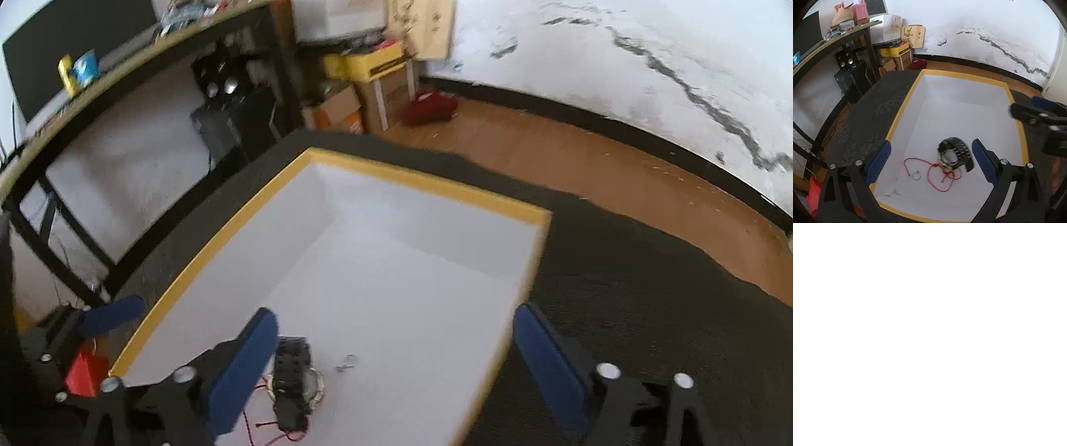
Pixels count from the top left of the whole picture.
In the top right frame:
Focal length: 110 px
Measured from the camera, the farther of the yellow-rimmed box located at [964, 75] and point [960, 143] is the yellow-rimmed box located at [964, 75].
In camera coordinates, point [928, 33] has a depth of 1.190 m.
The direct distance between the yellow-rimmed box located at [964, 75] and point [996, 107] works out to 0.147 m.
